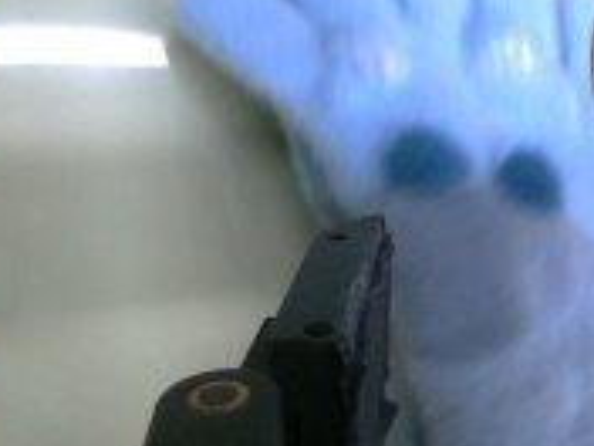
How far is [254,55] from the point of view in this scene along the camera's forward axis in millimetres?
129

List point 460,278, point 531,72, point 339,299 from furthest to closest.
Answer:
1. point 531,72
2. point 460,278
3. point 339,299

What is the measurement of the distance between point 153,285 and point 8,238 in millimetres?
25

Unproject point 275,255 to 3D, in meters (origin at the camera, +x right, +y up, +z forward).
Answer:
(-0.004, -0.006, 0.146)

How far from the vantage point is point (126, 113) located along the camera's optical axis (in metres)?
0.144

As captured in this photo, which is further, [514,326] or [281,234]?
[281,234]

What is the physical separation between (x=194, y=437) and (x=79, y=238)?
8.3 cm

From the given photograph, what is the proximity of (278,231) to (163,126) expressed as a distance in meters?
0.029

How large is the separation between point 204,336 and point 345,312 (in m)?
0.072

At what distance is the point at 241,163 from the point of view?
146 millimetres

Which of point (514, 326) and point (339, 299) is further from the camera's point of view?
point (514, 326)

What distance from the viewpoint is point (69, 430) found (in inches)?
5.41

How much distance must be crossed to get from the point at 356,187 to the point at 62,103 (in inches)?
2.27

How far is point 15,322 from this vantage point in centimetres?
13.8

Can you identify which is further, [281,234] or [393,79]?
[281,234]

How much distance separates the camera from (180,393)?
0.070 metres

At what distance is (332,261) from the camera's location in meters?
0.086

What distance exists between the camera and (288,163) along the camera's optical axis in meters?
0.148

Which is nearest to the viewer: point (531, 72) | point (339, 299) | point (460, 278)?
point (339, 299)

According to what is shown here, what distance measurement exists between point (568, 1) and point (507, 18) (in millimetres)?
17

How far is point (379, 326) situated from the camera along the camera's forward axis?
0.088m

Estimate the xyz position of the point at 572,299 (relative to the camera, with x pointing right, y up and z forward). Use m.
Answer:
(0.046, -0.013, 0.117)

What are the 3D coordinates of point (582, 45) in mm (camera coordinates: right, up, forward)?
(57, 36, 139)
